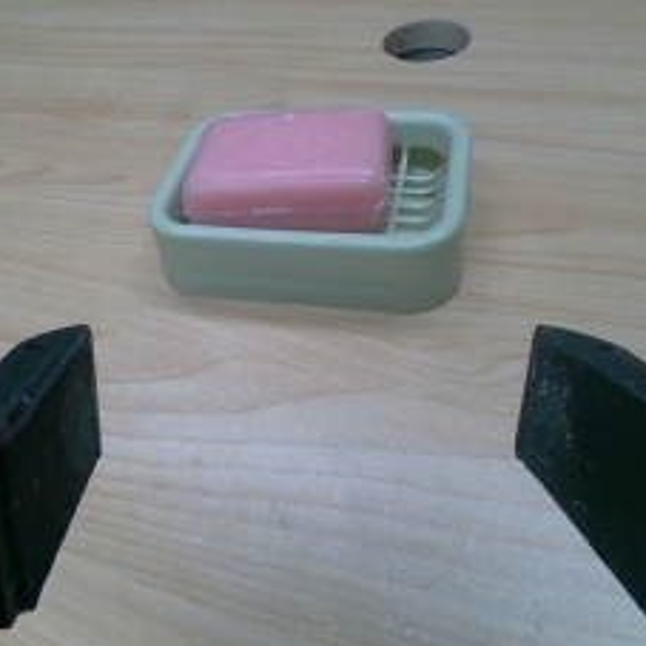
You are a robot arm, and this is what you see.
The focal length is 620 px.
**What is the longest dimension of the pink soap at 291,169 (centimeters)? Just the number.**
7.6

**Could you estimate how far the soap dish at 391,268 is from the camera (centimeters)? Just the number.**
21.8

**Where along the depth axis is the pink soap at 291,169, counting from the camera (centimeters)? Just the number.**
22.8

